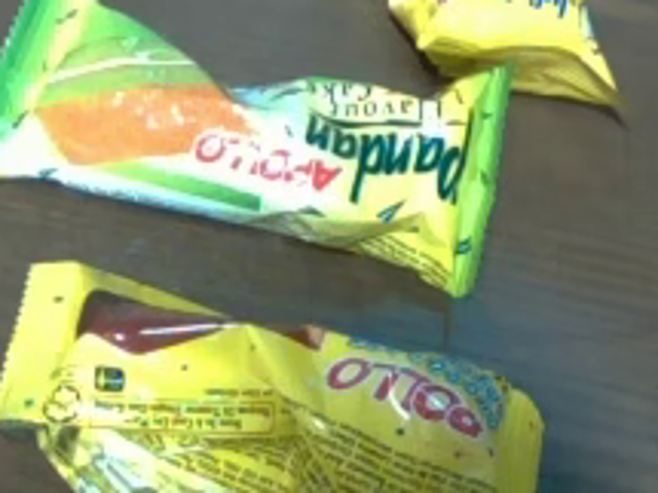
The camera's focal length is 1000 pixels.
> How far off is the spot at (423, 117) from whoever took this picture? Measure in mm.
229 millimeters
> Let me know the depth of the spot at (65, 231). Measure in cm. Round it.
23 centimeters
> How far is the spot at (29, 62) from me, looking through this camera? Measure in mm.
233 millimeters
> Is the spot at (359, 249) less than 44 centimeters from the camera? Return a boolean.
true
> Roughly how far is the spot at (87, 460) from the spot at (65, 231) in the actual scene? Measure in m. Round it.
0.06 meters
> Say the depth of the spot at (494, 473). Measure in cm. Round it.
18 centimeters
